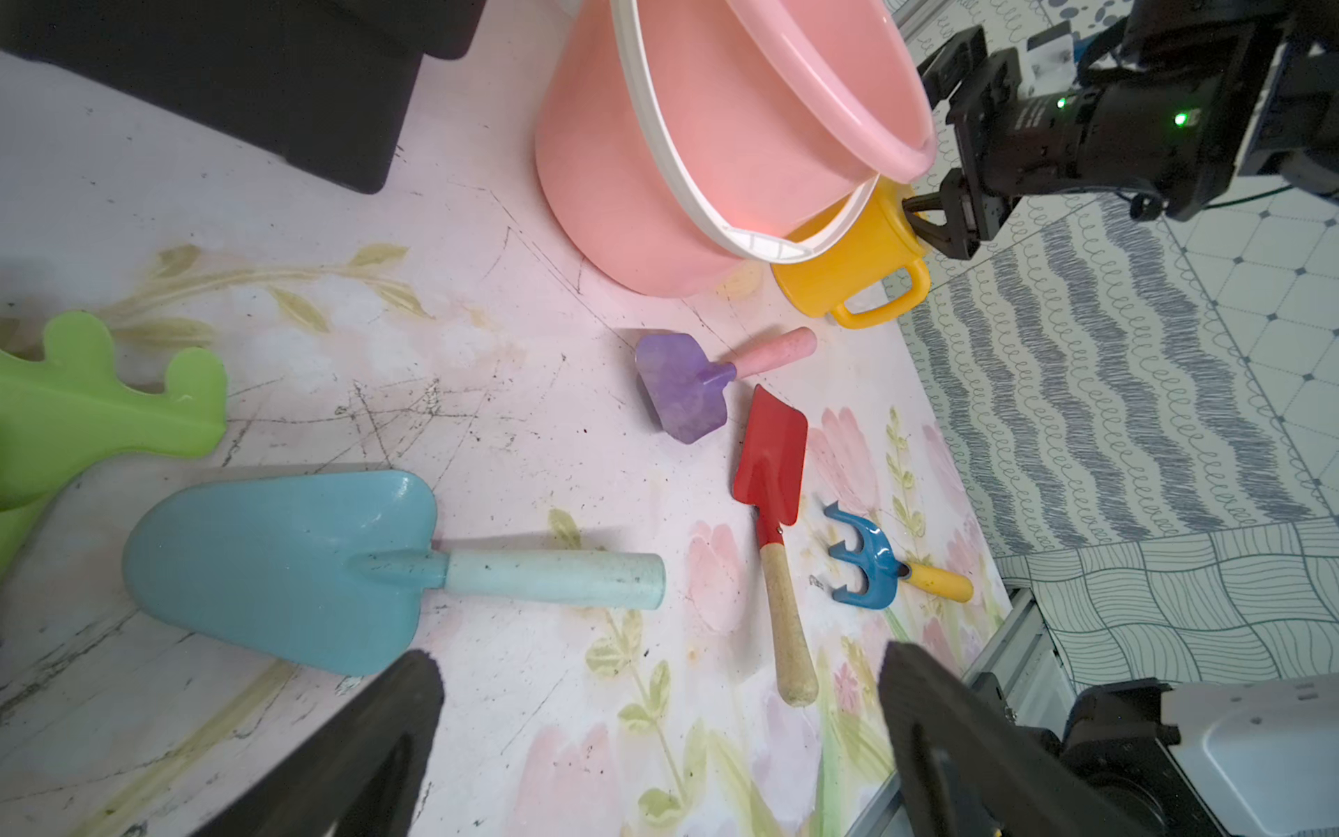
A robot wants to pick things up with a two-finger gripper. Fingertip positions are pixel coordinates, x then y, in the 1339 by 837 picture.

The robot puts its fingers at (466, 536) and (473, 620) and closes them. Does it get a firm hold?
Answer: Yes

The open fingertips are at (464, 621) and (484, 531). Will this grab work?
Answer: Yes

